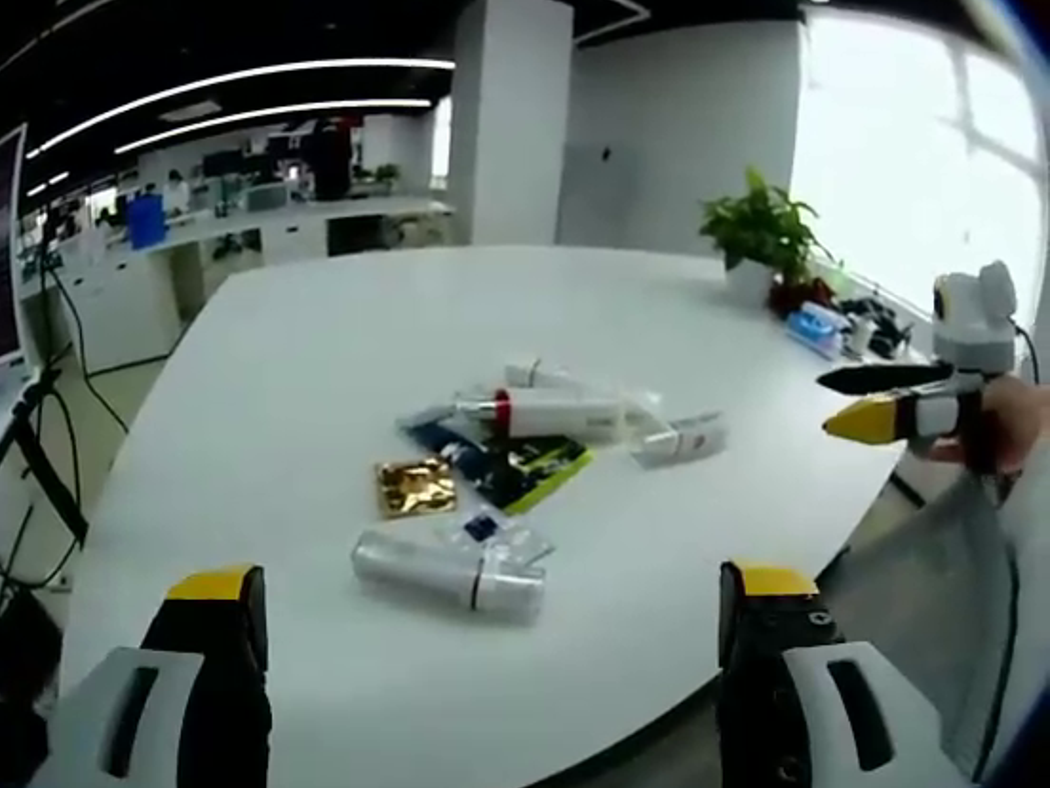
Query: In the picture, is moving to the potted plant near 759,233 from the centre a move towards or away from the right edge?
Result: Towards.
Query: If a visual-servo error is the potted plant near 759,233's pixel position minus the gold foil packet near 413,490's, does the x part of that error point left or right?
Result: Right.
